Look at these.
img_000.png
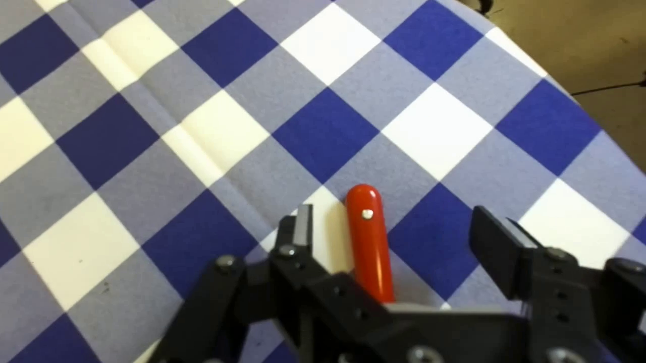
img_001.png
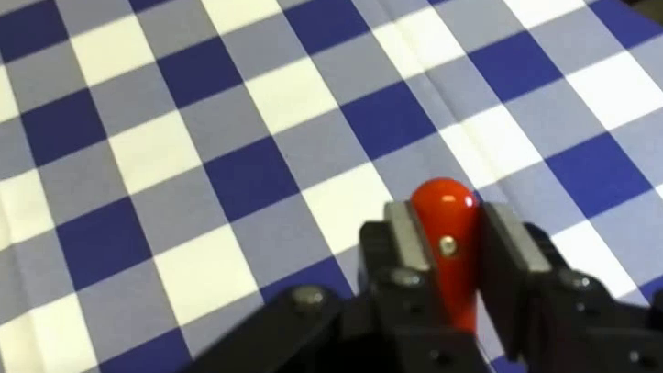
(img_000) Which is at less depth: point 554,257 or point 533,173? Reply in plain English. Point 554,257 is closer to the camera.
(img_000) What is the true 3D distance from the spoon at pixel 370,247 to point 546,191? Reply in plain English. Estimated: 0.097 meters.
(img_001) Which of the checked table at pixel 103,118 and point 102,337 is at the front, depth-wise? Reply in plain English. The closer one is point 102,337.
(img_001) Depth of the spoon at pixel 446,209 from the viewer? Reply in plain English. Somewhere near 0.163 meters.
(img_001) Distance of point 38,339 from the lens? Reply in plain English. That's 0.347 meters.
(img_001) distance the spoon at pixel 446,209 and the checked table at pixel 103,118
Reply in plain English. About 0.301 meters, straight-line.
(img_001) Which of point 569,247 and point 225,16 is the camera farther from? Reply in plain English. The more distant is point 225,16.
